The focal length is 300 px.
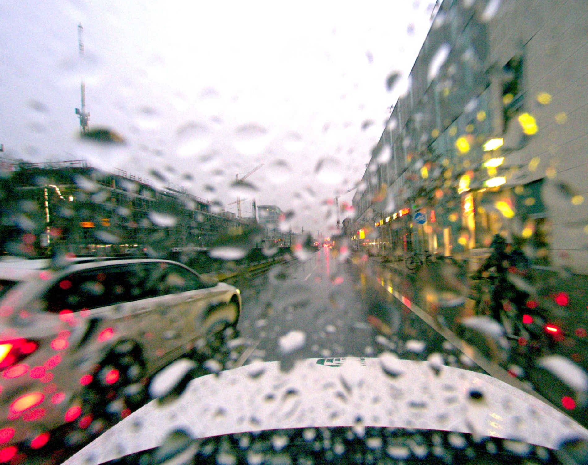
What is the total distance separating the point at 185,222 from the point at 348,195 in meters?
23.1

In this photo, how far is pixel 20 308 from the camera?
237cm

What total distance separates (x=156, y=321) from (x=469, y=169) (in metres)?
8.92

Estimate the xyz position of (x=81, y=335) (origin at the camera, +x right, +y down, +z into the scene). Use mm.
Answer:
(-1652, 815, 2625)

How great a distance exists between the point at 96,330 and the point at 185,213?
24149 mm

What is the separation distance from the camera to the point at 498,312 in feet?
11.0

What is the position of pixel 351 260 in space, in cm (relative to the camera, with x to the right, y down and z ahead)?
(839, 400, 4181)

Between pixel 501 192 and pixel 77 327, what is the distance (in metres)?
15.8

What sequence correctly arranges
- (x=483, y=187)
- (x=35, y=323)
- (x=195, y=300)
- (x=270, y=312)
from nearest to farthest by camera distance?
(x=35, y=323), (x=195, y=300), (x=270, y=312), (x=483, y=187)

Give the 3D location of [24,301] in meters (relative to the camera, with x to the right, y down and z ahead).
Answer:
(-1.94, 0.51, 2.49)

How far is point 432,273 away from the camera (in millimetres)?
13068

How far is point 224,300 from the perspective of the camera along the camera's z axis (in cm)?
537

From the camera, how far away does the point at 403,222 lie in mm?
13483

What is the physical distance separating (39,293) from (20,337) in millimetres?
369

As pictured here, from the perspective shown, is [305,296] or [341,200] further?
[341,200]

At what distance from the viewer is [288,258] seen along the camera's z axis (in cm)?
3218

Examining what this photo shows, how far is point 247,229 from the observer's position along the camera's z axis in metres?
45.8

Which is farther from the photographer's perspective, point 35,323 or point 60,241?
point 60,241

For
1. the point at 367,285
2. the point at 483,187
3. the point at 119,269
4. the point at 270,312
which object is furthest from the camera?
the point at 367,285

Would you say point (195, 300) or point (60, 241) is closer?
point (195, 300)

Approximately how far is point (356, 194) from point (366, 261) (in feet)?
31.0

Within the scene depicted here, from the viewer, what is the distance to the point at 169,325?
3.70 m

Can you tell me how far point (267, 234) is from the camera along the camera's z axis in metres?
55.5
